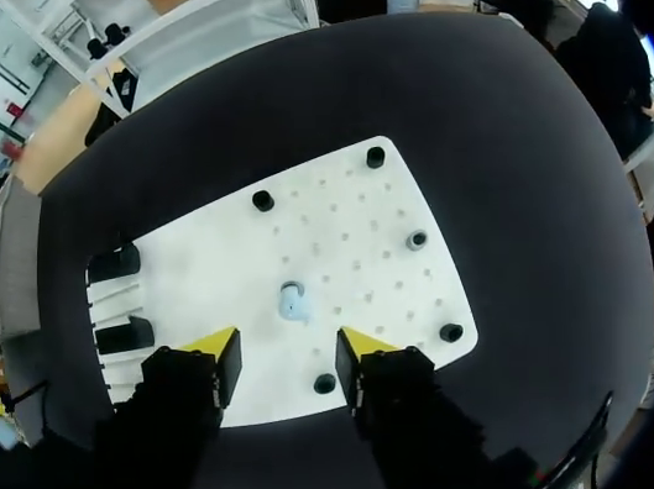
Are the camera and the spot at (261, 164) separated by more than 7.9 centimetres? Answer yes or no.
yes
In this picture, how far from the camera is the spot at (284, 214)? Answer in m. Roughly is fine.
0.17 metres
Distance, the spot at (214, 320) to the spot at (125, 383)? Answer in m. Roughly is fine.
0.12 metres
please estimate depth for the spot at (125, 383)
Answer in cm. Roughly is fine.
15 centimetres
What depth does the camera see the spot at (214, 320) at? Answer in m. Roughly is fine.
0.16 metres
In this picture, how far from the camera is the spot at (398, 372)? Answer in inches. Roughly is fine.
3 inches
